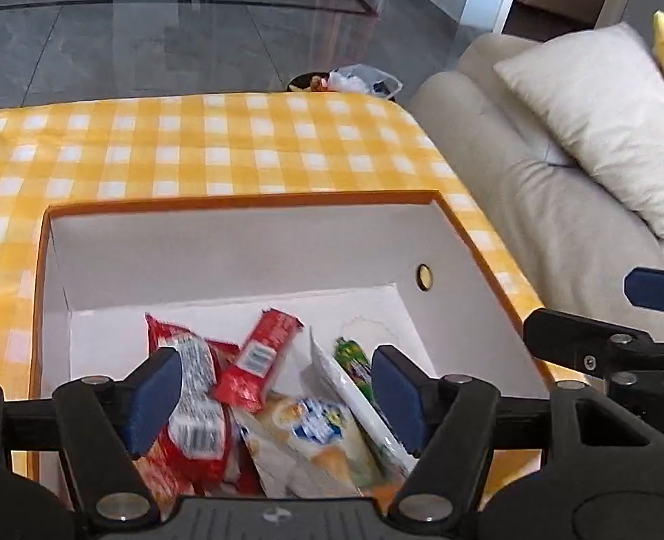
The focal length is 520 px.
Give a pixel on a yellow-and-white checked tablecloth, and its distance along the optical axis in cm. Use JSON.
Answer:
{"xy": [205, 147], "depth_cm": 54.9}

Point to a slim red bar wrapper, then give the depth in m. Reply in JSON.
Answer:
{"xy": [260, 357], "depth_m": 0.332}

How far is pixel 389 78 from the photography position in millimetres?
1093

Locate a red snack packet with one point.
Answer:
(192,395)

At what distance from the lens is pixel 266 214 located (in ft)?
1.158

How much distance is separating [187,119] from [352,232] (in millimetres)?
298

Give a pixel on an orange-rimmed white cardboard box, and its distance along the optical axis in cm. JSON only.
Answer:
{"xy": [236, 250], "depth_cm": 37.1}

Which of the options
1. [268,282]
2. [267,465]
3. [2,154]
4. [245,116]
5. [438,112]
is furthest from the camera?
[438,112]

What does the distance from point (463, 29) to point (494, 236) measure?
1.988 meters

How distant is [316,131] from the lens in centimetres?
61.6

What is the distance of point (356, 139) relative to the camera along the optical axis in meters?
0.621

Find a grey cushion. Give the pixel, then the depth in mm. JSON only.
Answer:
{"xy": [612, 126], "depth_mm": 656}

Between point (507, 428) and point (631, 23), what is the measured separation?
117.43 inches

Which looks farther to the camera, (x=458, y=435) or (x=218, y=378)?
(x=218, y=378)

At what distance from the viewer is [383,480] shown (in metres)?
0.277

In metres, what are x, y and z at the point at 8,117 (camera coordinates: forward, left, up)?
(0.513, 0.388, 0.181)

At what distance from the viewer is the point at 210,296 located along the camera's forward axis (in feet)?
1.318

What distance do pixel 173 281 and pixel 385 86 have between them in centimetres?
85.5

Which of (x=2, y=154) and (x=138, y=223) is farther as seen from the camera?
(x=2, y=154)

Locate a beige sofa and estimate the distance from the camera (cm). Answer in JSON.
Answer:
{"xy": [536, 202], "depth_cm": 70.3}

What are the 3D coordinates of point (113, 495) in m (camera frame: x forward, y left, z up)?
(0.061, 0.029, -0.032)

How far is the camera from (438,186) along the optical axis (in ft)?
1.965

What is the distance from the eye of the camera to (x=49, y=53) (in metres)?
1.406
